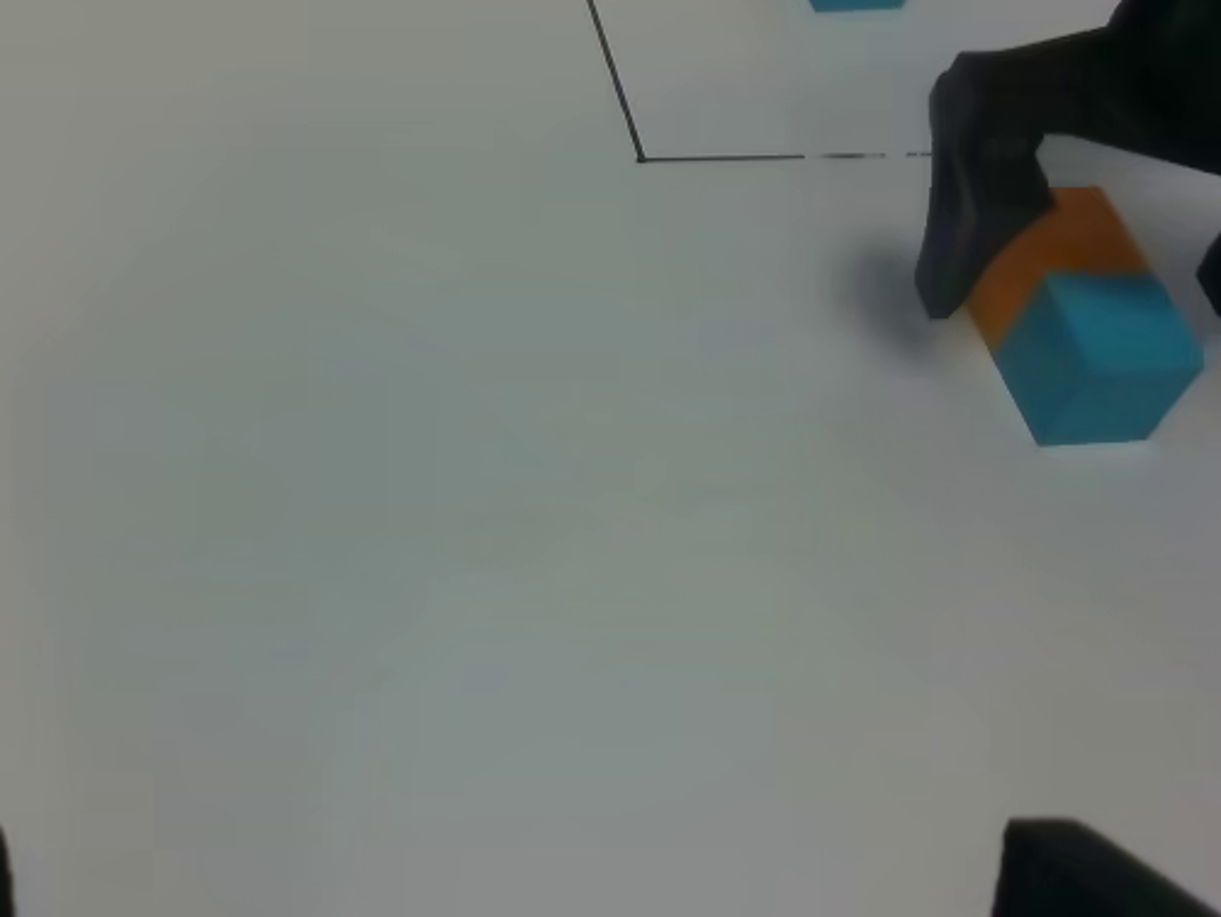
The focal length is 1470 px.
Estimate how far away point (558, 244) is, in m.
0.480
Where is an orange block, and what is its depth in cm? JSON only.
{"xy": [1083, 237], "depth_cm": 45.8}
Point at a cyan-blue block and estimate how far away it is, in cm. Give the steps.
Pixel: (1100, 353)
Edge pixels: (1099, 276), (1099, 441)
Size in the image = 441 - 276 = 165 px
Actual size: about 5.0 cm
Distance = focal length * actual size / size in the image = 1470 * 5.0 / 165 = 44.5 cm
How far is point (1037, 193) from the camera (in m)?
0.396
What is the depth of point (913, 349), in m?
0.473
